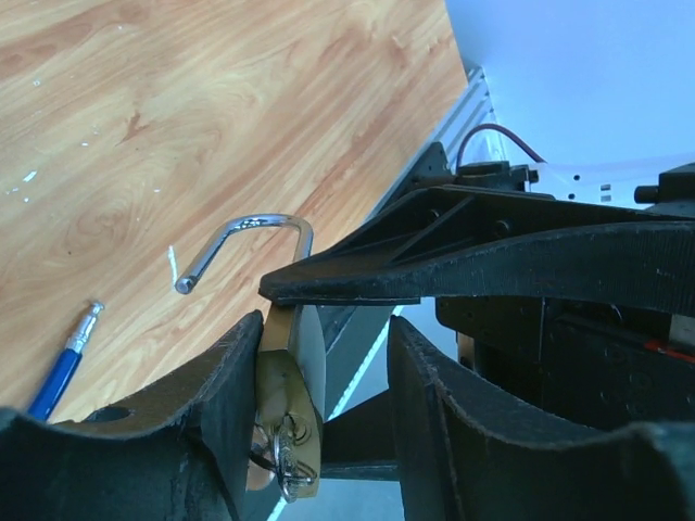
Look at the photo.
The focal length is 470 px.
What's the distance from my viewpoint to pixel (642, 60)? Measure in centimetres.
about 65 cm
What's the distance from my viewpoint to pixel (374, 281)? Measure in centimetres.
about 14 cm
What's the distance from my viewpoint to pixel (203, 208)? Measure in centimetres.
about 35 cm
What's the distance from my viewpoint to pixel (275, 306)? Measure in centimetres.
about 15 cm
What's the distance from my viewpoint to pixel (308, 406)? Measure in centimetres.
about 13 cm
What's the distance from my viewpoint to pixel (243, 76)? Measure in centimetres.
about 38 cm
